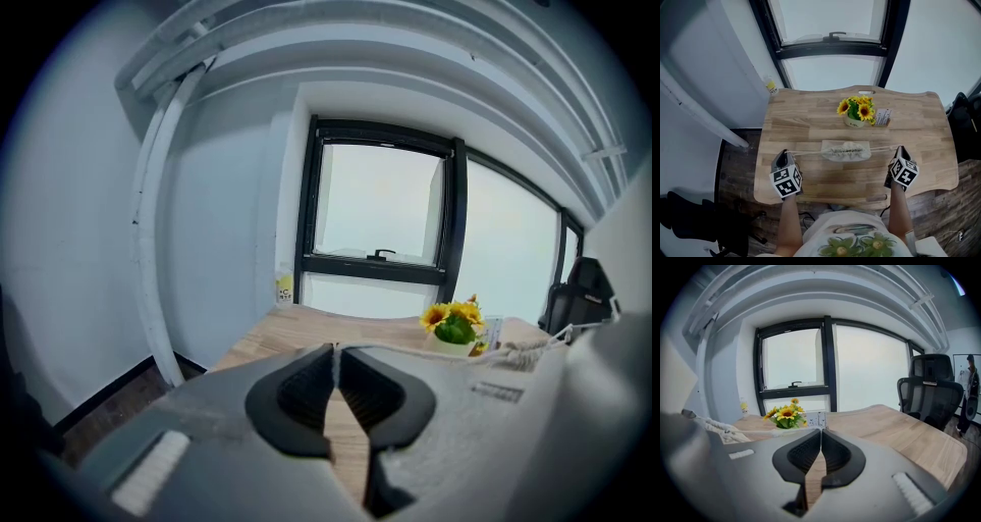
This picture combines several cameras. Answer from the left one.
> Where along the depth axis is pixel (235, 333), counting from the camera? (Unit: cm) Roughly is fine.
The depth is 69 centimeters.
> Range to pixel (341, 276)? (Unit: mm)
Somewhere near 904 millimeters.
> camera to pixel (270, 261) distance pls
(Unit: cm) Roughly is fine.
That's 58 centimeters.
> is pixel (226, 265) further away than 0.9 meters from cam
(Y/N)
N
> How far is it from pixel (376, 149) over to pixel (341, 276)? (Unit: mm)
They're about 802 millimeters apart.
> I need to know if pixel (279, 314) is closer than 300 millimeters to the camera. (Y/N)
N
